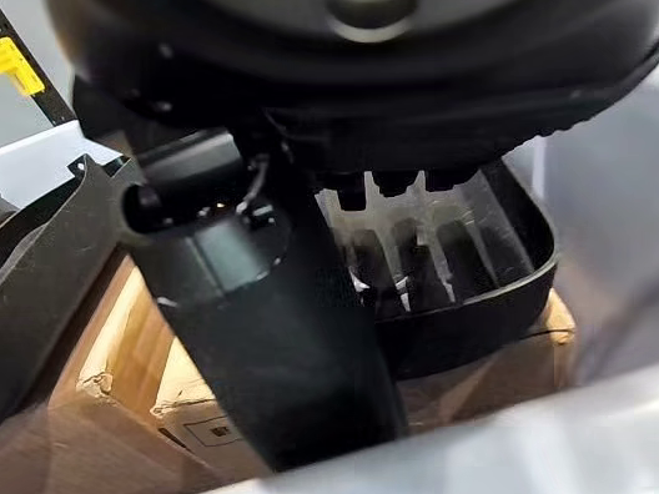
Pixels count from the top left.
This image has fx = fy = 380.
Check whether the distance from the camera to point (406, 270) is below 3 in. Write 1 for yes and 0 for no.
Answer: 0
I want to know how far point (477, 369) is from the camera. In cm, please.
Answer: 16.4
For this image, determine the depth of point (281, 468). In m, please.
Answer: 0.079
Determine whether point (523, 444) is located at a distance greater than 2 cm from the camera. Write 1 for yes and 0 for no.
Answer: 1
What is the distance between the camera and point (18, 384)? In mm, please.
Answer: 165
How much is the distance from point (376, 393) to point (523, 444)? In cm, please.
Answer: 3.2
